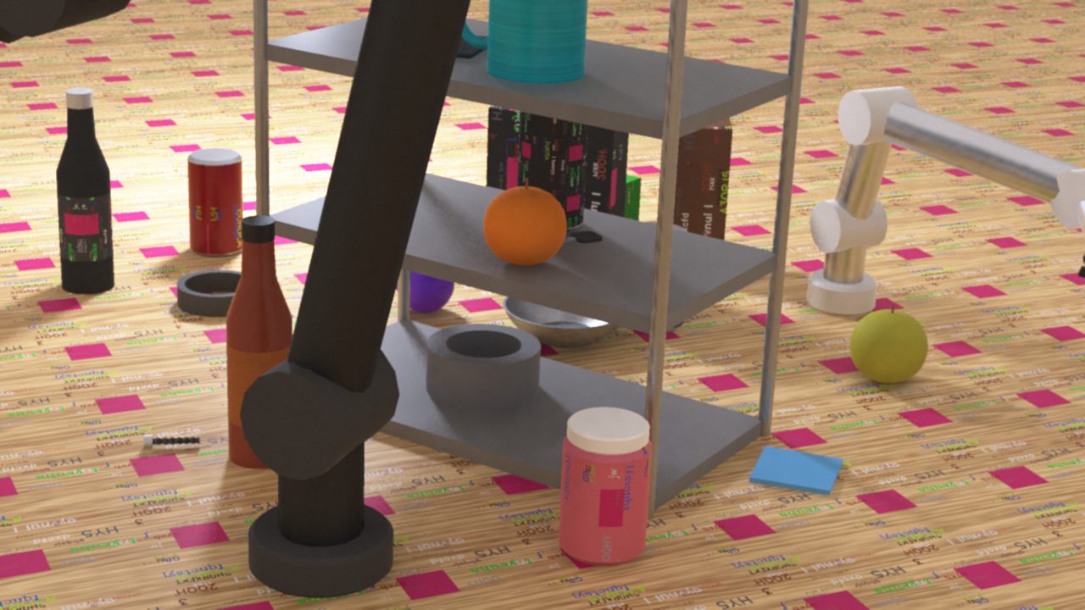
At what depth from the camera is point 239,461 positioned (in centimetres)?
173.8

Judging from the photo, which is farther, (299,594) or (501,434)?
(501,434)

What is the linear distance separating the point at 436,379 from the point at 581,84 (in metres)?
0.36

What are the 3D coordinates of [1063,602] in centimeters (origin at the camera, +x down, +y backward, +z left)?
(24.6, -155.5, -43.0)

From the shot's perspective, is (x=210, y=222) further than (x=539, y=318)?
Yes

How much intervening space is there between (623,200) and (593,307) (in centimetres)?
61.2

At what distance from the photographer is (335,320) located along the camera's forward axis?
1.45 meters

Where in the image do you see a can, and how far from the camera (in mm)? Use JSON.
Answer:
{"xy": [215, 202], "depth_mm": 2265}

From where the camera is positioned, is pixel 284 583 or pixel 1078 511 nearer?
pixel 284 583

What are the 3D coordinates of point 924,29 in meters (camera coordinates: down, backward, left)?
(-0.555, -3.790, -0.769)

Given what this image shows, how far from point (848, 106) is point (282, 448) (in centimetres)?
89.0

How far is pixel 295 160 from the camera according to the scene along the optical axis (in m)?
2.71

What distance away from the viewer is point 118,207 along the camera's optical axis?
8.088 ft

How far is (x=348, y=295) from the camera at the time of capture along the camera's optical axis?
1.44 meters

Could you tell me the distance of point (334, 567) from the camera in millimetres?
1502

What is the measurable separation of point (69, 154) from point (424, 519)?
2.359ft

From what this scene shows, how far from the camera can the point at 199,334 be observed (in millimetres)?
2050

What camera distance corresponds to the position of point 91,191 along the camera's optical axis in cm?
211.5
